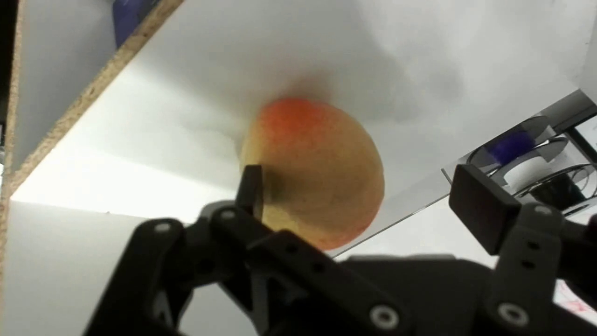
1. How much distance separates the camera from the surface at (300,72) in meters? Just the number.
0.162
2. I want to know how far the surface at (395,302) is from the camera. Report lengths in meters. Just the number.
0.068
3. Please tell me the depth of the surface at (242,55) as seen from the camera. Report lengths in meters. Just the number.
0.145
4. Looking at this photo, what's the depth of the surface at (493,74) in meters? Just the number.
0.212
